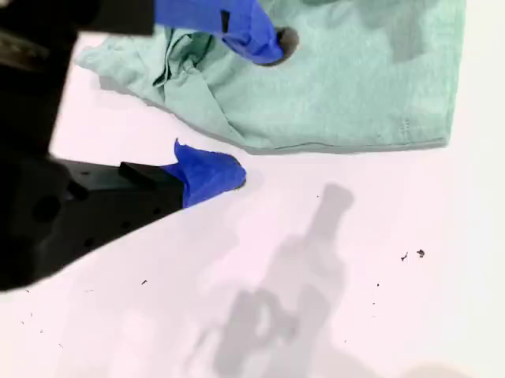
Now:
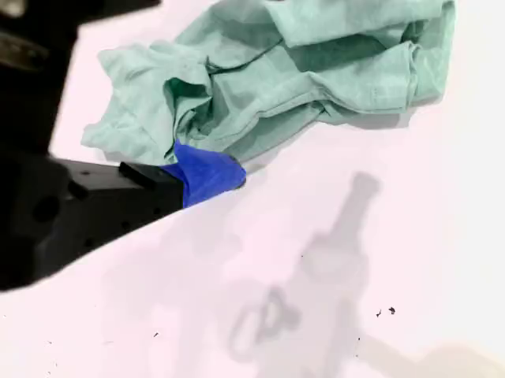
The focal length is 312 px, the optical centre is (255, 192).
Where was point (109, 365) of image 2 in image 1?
[46, 356]
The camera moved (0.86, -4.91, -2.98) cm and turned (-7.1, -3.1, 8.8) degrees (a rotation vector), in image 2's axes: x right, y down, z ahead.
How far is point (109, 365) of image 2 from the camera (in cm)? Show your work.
Same point in image 1: (46, 356)
Lens distortion: small
Without the rotation = (46, 356) rotated by (7.1, 3.1, -8.8) degrees = (103, 331)
Parallax in y = 331 - 365 = -34 px
Pixels from centre = 331 - 192 = 139 px
Depth = (focal length × move down - pixels from centre × move ahead) / parallax = (312 × (-4.91) - 139 × (-2.98)) / (-34) = (-1531.92 - (-414.22)) / (-34) = -1117.7 / (-34) = 32.9 cm
